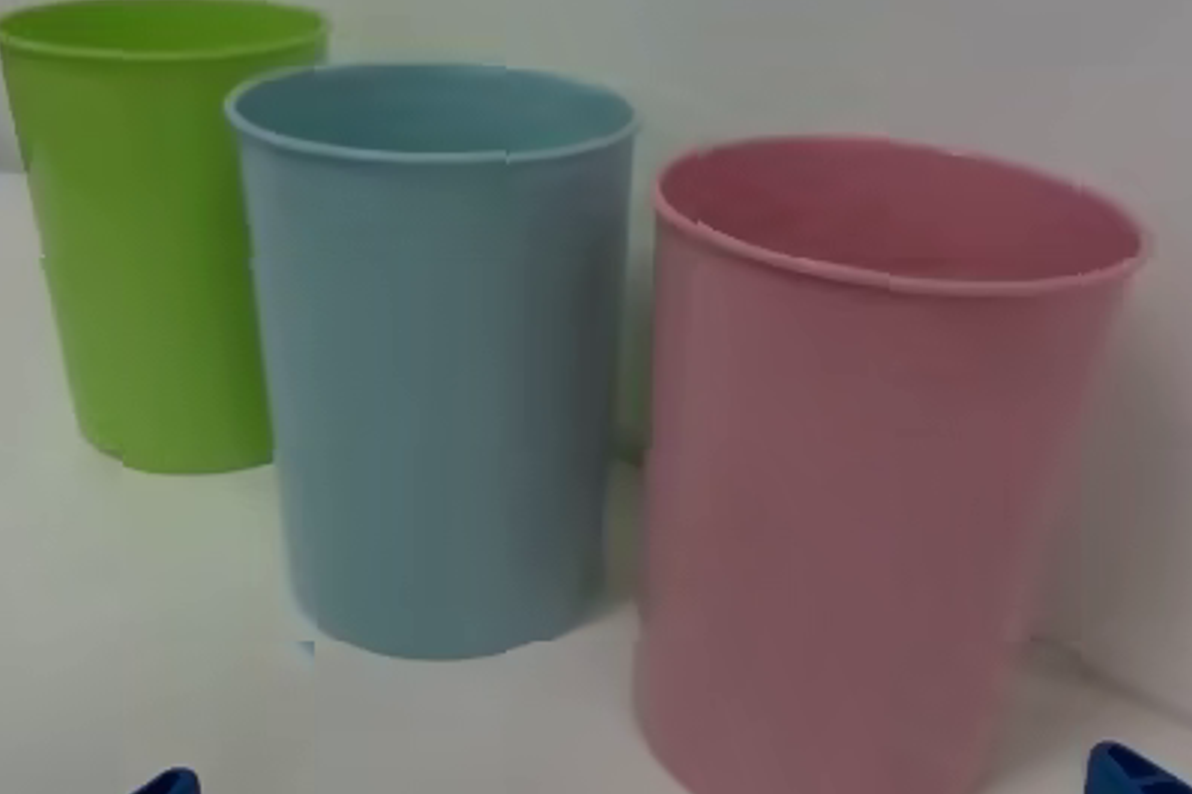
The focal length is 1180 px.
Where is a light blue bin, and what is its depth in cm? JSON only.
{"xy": [438, 301], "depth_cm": 42.7}
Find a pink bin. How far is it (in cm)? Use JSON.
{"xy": [861, 426], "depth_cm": 34.8}
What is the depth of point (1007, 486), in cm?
36.6
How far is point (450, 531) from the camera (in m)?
0.481
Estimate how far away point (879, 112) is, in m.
0.490
